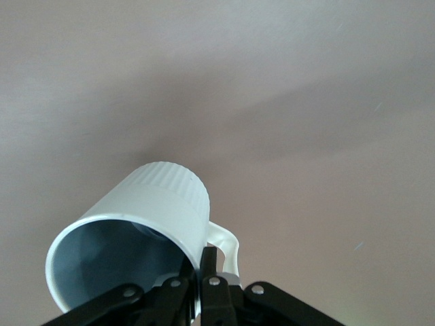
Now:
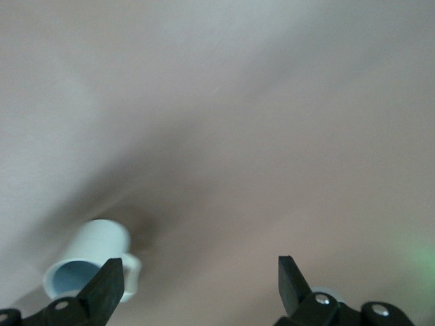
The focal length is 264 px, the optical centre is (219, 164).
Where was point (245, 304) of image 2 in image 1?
out of view
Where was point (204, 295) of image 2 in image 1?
out of view
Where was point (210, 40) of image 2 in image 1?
[80, 105]
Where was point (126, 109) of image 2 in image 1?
out of view
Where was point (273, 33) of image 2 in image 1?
[148, 117]
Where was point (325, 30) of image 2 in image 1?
[204, 129]
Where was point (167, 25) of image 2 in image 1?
[37, 79]
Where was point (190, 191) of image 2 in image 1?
[47, 233]
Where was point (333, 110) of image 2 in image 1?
hidden
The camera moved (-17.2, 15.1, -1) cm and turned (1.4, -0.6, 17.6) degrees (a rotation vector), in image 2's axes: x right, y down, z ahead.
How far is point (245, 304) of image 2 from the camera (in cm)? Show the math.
Match in image 1: out of view, so can't triangulate
Estimated depth ≈ 51.8 cm
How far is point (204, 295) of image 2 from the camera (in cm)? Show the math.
Match in image 1: out of view, so can't triangulate
Estimated depth ≈ 49.3 cm
